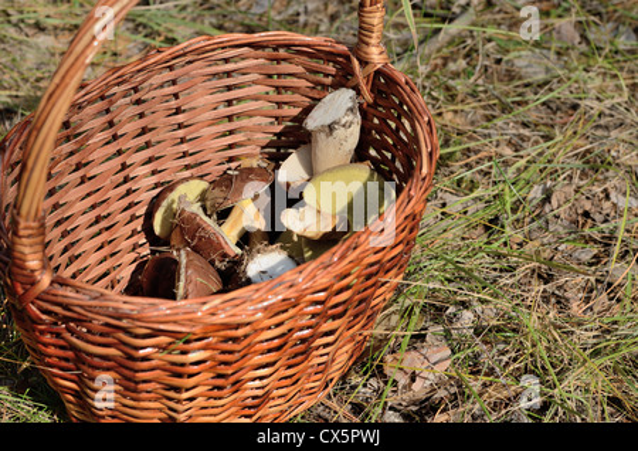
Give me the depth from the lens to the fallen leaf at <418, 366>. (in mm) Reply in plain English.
Its depth is about 869 millimeters.
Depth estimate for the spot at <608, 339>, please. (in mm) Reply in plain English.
It's 877 millimeters away.
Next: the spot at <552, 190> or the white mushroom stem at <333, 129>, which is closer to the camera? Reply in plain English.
Closer: the white mushroom stem at <333, 129>
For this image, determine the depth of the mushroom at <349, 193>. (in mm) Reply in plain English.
About 836 millimeters from the camera.
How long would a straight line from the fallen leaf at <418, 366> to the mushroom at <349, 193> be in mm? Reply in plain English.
About 161 millimeters, straight-line.
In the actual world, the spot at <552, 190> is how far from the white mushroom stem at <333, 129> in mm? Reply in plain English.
Roughly 279 millimeters.
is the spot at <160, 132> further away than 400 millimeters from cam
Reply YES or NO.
YES
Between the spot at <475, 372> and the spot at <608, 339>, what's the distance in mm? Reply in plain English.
Looks like 120 millimeters.
